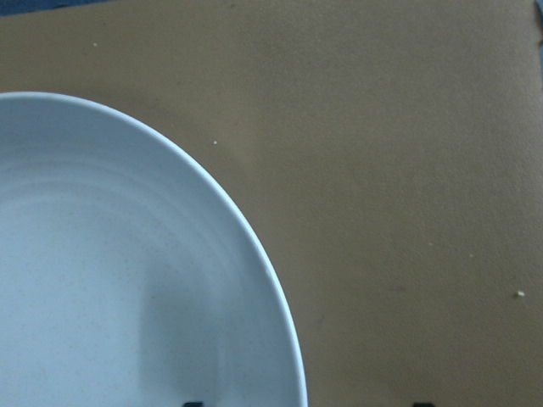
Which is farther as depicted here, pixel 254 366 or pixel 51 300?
pixel 51 300

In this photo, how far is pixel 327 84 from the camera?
16.0 centimetres

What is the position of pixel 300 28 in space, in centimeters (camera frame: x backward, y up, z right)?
(-16.3, 7.2, 1.2)

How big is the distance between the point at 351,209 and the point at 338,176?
14 millimetres

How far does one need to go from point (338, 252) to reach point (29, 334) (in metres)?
0.14

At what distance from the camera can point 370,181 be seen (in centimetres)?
15.4

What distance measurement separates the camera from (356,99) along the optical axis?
15.7 centimetres

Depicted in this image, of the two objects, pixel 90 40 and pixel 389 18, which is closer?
pixel 389 18

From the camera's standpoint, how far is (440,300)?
0.480 ft

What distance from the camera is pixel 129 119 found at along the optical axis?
147 millimetres

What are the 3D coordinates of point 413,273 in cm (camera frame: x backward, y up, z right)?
(-14.9, -2.7, 5.3)

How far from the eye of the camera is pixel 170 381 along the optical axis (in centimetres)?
15.4

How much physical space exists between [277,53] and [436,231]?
0.10m

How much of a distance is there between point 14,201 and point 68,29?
0.08m

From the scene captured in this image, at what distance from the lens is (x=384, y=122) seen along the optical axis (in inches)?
6.09

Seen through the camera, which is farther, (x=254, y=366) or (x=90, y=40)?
(x=90, y=40)

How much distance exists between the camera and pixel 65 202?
168mm

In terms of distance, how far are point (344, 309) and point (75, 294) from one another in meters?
0.11

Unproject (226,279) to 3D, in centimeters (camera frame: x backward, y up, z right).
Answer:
(-14.8, -2.9, -1.7)

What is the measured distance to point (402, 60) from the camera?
15.5 cm

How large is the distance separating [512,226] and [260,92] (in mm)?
110
